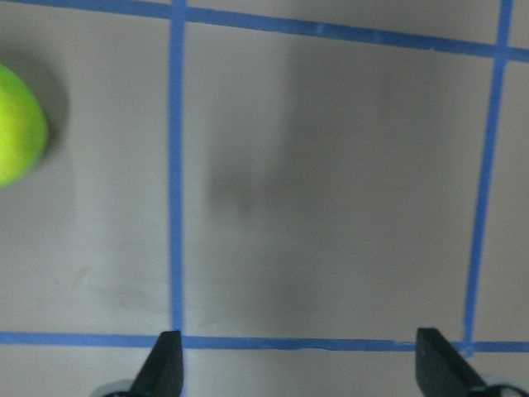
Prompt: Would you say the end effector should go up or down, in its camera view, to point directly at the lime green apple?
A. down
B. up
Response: B

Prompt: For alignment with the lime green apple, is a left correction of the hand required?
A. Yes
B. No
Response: A

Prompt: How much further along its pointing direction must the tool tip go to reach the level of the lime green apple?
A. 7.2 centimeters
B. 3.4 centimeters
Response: A

